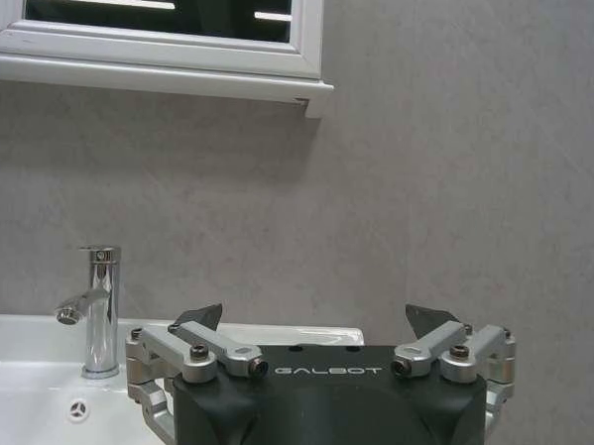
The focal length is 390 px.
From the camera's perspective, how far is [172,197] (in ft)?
2.136

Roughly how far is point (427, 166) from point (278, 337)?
1.300 ft

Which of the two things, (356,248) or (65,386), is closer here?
(65,386)

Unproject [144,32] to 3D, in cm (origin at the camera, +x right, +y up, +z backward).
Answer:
(-22.2, 27.8, -55.6)

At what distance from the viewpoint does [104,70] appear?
543 millimetres

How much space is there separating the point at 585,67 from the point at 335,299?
64.2cm

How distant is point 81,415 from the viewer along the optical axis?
50.2cm

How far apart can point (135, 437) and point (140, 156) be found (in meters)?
0.426

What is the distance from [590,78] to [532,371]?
21.90 inches

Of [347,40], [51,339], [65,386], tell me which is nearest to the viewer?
[65,386]

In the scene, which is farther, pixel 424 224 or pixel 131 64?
pixel 424 224

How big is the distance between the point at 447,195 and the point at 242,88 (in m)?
0.401

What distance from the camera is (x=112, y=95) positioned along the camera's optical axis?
0.650 m

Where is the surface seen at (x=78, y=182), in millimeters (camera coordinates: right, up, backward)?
(-365, 66, -639)

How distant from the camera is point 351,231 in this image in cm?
67.5

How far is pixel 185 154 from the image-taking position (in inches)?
25.83

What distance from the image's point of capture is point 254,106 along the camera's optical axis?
26.36 inches

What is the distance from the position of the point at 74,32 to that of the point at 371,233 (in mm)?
550

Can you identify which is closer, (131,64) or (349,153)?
(131,64)

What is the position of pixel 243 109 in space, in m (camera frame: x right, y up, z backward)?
(-0.093, 0.196, -0.668)

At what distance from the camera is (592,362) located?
69.7 cm

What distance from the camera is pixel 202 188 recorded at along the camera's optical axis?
25.83 inches

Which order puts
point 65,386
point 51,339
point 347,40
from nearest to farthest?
1. point 65,386
2. point 51,339
3. point 347,40
